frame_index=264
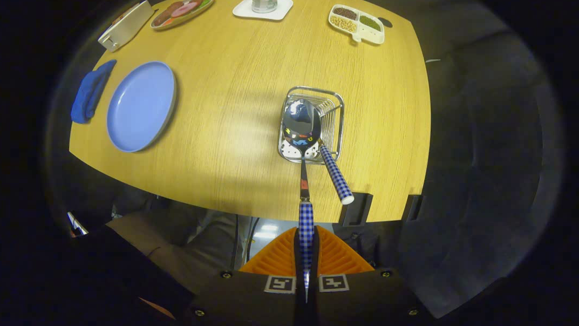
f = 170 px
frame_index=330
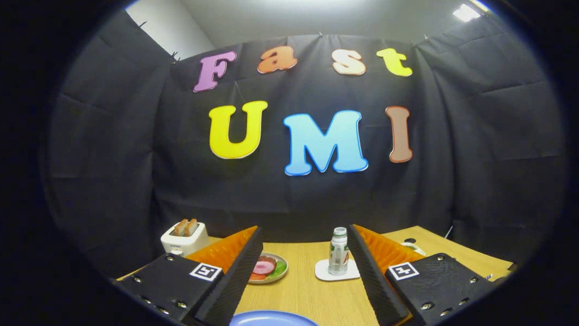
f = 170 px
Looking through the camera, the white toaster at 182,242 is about 34.6cm away.
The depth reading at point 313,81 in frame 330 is 65.8cm.
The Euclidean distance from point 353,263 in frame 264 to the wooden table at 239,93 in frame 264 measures 30.0cm.
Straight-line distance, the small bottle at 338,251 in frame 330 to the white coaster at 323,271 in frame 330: 14.5cm.
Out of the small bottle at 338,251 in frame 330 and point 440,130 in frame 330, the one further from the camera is point 440,130 in frame 330.
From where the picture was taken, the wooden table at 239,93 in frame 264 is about 26.5cm away.
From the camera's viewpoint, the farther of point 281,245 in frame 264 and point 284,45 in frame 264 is point 284,45 in frame 264.
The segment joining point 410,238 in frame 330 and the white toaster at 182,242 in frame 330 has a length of 84.7cm.
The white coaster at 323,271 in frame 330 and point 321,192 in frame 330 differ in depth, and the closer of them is the white coaster at 323,271 in frame 330.
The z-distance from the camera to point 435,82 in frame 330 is 59.7cm.
